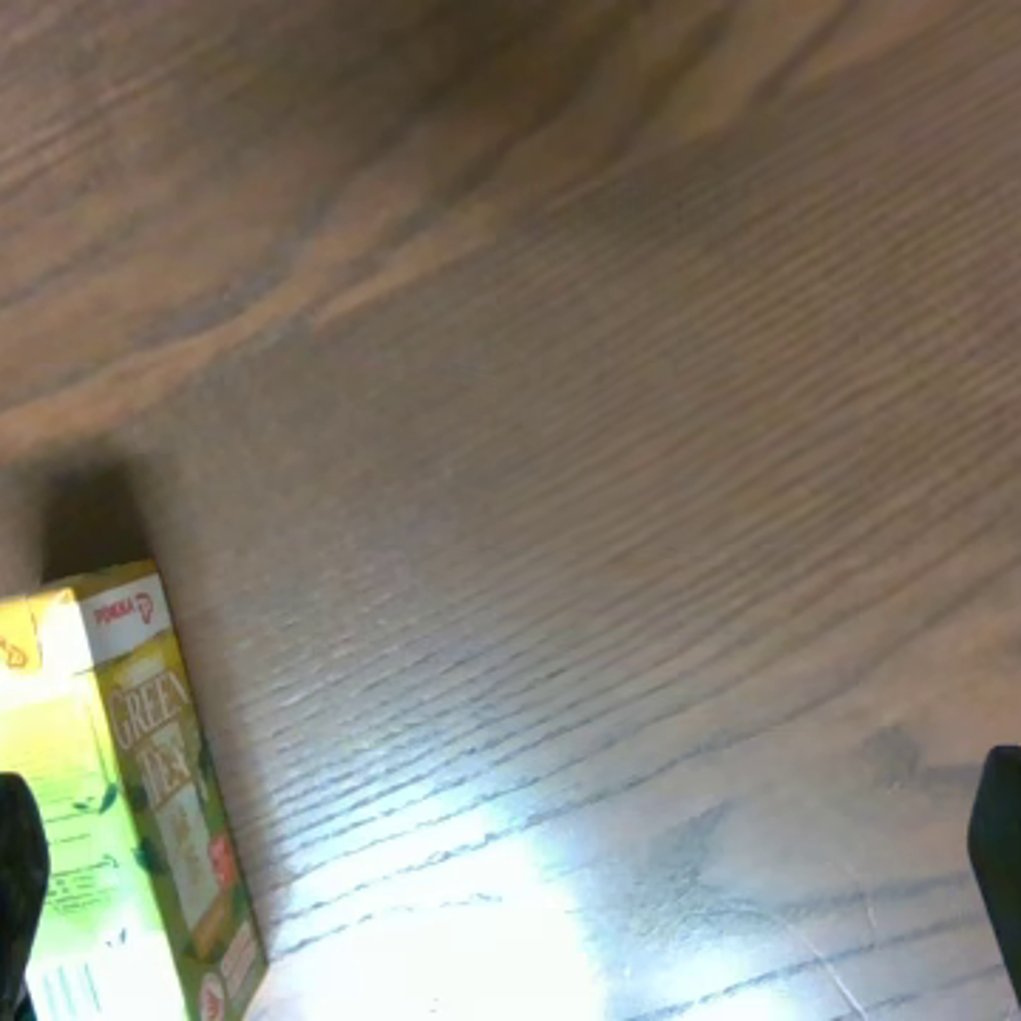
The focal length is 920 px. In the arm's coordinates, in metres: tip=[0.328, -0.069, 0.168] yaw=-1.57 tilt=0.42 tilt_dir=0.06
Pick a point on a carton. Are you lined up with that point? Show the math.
Carton: at (58, 662)
Spot straight below the gripper: (505, 619)
Offset right in the image ≈ -0.107 m
Offset up in the image ≈ -0.005 m
Image right, in the arm's axes = (cos(yaw), sin(yaw)) = (cos(-1.57), sin(-1.57)) = (0.001, -1.000)
Image up, in the arm's axes = (-sin(yaw), cos(yaw)) = (1.000, 0.001)
Move = offset right × image right + offset up × image up = -0.107 × (0.001, -1.000) + (-0.005) × (1.000, 0.001) = (-0.005, 0.107) m
New position = tip + move = (0.328, -0.069) + (-0.005, 0.107) = (0.323, 0.038) m
Distance to move = √((-0.005)² + 0.107²) = 0.107 m
Lined up (within 0.02 m)? 0.107 ≥ 0.02, so no
